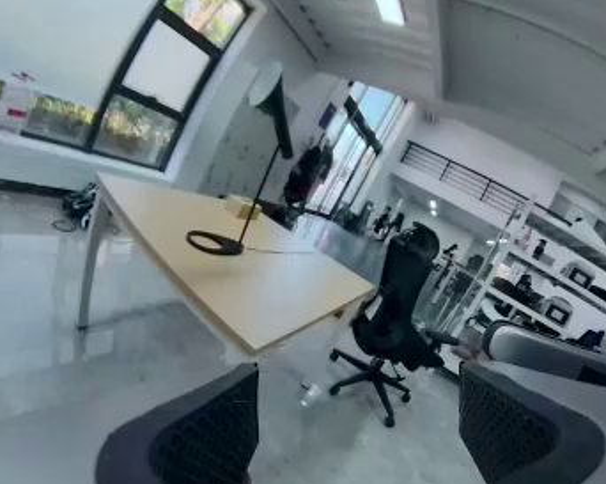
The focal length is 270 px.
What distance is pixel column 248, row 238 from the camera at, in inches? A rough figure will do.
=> 46 in.
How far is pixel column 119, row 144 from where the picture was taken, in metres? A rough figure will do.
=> 2.52 m.
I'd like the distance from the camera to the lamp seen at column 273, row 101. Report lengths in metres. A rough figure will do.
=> 0.75 m.
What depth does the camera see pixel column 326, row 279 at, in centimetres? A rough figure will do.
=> 113 cm.
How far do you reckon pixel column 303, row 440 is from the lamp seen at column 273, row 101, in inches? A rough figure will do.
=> 55 in.
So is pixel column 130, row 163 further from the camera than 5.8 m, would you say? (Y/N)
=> N.
